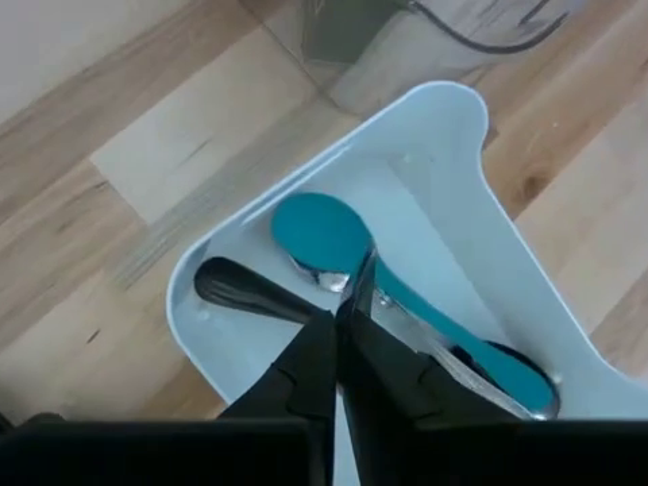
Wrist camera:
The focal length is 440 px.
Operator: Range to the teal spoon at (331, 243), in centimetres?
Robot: About 20.7 centimetres.
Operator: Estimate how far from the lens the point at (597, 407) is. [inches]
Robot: About 9.1 inches.
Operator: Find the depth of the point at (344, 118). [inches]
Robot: About 9.4 inches.
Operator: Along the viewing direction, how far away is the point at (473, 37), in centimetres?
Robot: About 26.1 centimetres.
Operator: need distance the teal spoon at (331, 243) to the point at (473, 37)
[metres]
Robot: About 0.157 metres.
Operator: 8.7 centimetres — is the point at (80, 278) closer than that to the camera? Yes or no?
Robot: No.
